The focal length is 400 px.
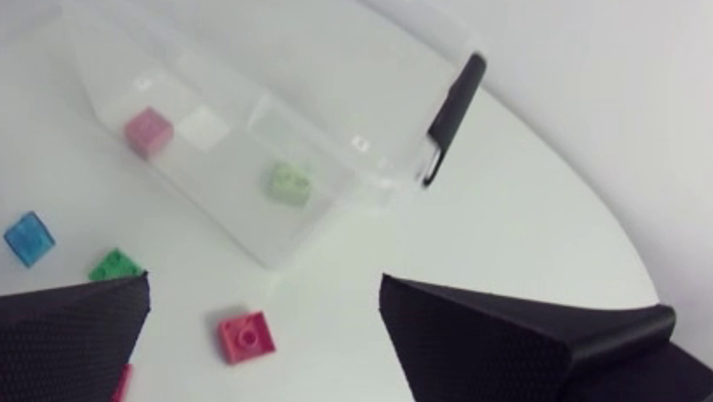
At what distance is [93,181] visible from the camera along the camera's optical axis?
275mm

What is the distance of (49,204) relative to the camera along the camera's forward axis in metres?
0.249

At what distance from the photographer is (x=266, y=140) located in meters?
0.158

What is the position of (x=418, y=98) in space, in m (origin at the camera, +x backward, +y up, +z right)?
(-0.308, 0.081, 0.051)

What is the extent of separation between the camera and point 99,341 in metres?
0.065

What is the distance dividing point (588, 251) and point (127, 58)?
1.893 ft

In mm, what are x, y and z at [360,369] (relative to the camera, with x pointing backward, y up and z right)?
(-294, -132, 8)

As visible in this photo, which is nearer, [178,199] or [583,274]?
[178,199]

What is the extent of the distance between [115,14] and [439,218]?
33.8 centimetres

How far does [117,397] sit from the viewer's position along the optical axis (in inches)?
7.73

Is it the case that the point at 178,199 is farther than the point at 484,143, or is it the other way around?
the point at 484,143

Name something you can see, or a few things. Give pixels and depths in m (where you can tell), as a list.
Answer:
- container [329, 56]: 0.322 m
- light green brick [289, 180]

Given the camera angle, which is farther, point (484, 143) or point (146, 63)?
point (484, 143)

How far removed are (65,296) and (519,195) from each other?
495mm

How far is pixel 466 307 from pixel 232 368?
9.25 inches

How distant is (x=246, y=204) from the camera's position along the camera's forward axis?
322 millimetres

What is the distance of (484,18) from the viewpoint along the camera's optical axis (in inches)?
20.25

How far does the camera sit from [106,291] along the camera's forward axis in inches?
2.73
